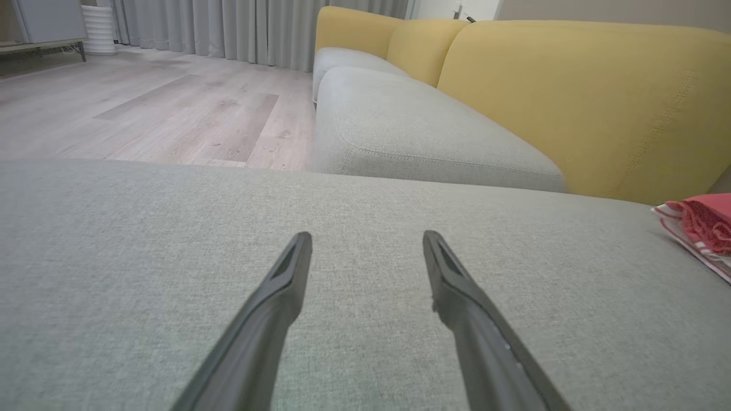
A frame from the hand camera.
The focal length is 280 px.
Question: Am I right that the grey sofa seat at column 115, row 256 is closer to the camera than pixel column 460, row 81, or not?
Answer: yep

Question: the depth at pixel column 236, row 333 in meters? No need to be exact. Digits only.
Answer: 0.06

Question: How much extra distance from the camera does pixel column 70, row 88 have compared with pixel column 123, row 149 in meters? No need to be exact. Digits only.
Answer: 0.45

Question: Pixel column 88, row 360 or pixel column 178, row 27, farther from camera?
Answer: pixel column 178, row 27

